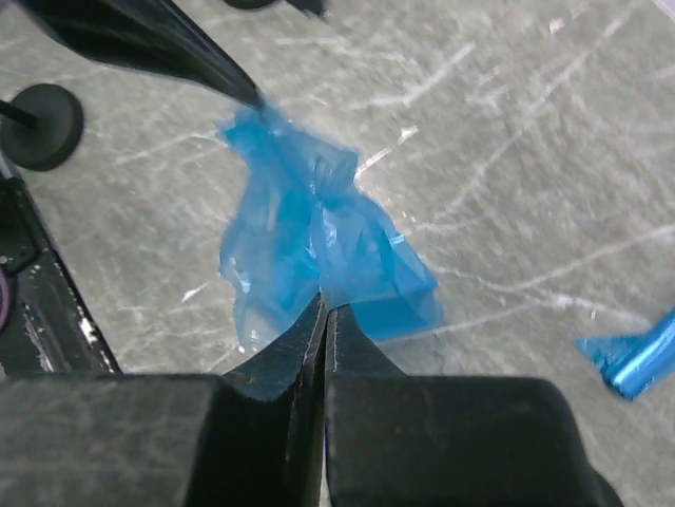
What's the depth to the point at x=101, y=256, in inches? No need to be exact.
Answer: about 19 inches
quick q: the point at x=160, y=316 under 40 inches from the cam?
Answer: yes
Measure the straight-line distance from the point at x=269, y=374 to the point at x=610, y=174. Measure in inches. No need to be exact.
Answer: about 18 inches
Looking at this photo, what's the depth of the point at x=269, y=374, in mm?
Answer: about 79 millimeters
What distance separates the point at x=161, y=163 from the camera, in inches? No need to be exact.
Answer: about 20 inches
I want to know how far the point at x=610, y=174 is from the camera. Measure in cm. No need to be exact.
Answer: about 41 centimeters
